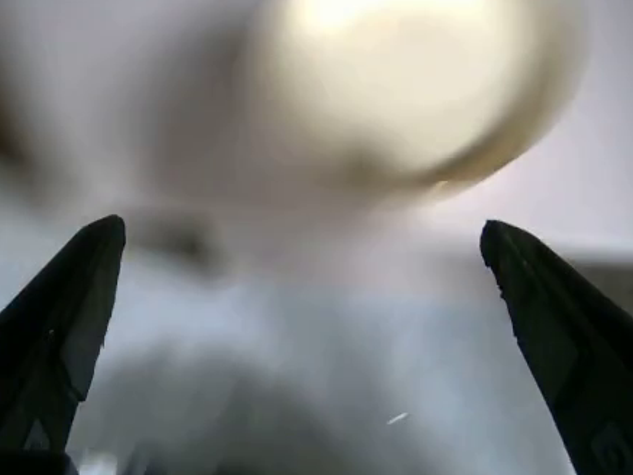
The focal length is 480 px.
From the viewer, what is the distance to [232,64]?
0.261 m

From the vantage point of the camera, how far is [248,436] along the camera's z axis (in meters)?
0.619

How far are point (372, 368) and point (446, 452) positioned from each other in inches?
5.19

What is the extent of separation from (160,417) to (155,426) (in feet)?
0.044

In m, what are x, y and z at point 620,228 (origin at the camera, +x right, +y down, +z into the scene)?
(0.144, -0.004, 0.239)

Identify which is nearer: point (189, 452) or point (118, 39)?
point (118, 39)

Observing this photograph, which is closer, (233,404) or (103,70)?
(103,70)

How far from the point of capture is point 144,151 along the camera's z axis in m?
0.255

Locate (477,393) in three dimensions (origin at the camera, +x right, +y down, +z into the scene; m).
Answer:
(0.196, 0.192, 0.601)

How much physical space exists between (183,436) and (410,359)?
1.060ft

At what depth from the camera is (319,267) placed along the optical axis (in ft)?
1.667

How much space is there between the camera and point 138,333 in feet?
2.163

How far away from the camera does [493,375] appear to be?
1.975ft

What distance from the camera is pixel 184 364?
64.5 cm

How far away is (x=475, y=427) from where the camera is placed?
1.950 ft

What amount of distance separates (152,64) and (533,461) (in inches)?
23.56

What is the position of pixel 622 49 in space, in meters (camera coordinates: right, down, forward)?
(0.140, -0.087, 0.232)

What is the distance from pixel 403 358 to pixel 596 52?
452 mm

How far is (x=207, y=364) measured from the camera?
641mm

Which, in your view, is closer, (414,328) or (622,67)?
(622,67)

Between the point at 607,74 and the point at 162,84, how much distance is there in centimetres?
22.3
